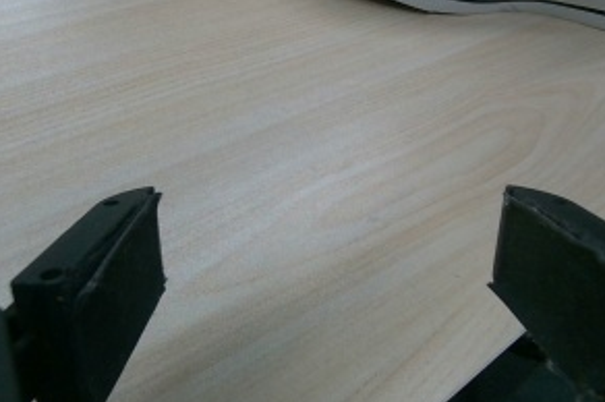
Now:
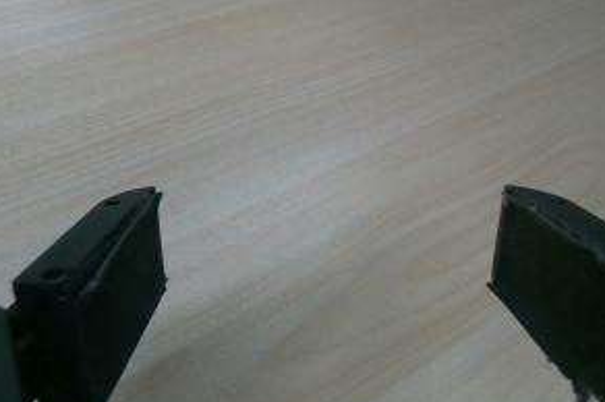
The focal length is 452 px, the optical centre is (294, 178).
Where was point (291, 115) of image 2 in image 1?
[223, 84]
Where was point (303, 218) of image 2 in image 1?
[229, 172]
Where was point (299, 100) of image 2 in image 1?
[232, 72]
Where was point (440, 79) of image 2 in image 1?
[367, 54]
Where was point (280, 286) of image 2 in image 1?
[205, 229]
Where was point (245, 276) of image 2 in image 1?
[172, 220]
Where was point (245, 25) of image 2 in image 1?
[184, 8]
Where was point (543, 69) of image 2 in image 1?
[467, 46]
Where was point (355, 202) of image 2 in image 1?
[279, 158]
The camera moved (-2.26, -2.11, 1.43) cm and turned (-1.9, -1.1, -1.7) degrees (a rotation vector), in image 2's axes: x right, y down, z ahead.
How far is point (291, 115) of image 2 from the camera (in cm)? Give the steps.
Same point in image 1: (223, 84)
Lens distortion: small
With the camera's turn undone = (223, 84) rotated by (1.9, 1.1, 1.7) degrees = (234, 67)
Disparity in x = 234 - 291 = -57 px
Pixels from centre = 234 - 294 = -60 px
Depth = (focal length · move right - pixels from centre · move ahead) / disparity = (452 · (-2.26) - (-60) · 1.43) / (-57) = (-1021.52 - (-85.8)) / (-57) = -935.72 / (-57) = 16.4 cm
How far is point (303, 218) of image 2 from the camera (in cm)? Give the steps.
Same point in image 1: (229, 172)
Lens distortion: small
With the camera's turn undone = (229, 172) rotated by (1.9, 1.1, 1.7) degrees = (238, 155)
Disparity in x = 238 - 303 = -65 px
Pixels from centre = 238 - 294 = -56 px
Depth = (focal length · move right - pixels from centre · move ahead) / disparity = (452 · (-2.26) - (-56) · 1.43) / (-65) = (-1021.52 - (-80.08)) / (-65) = -941.44 / (-65) = 14.5 cm
